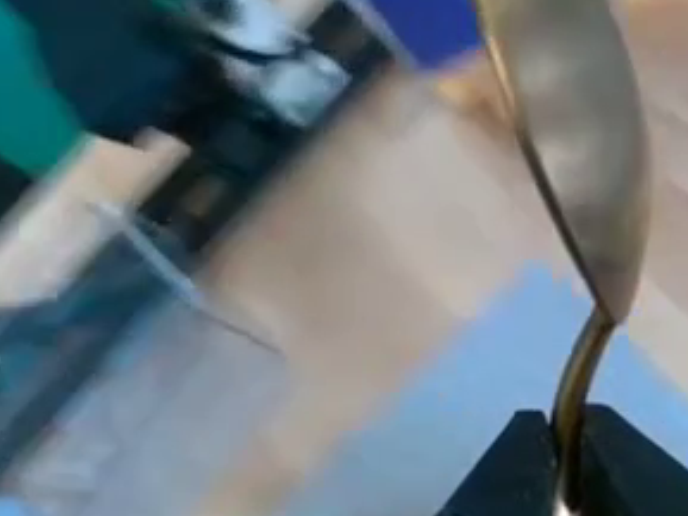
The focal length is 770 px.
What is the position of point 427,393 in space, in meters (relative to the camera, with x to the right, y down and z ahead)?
(0.051, 0.081, 0.456)

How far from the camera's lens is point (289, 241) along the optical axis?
0.561 metres

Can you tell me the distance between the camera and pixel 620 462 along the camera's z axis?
80 mm

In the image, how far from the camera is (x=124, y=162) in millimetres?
671

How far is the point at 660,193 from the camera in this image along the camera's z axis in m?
0.423

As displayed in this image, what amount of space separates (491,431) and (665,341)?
0.360 ft

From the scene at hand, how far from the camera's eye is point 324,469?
476 millimetres

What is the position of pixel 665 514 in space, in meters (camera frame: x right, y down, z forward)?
(0.030, 0.024, 0.067)

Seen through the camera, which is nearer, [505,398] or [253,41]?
[505,398]

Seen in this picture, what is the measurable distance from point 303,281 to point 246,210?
0.080m

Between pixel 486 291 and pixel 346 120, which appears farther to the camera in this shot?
pixel 346 120

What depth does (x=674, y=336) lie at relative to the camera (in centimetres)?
38.9

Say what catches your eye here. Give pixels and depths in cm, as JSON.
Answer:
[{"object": "gold metal spoon", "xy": [553, 124], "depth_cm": 8.8}]

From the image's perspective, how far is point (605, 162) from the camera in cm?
8.9

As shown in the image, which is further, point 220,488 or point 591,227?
point 220,488

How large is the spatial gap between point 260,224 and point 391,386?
0.570 ft

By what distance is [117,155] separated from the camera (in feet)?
2.228

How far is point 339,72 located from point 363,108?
2.9 centimetres
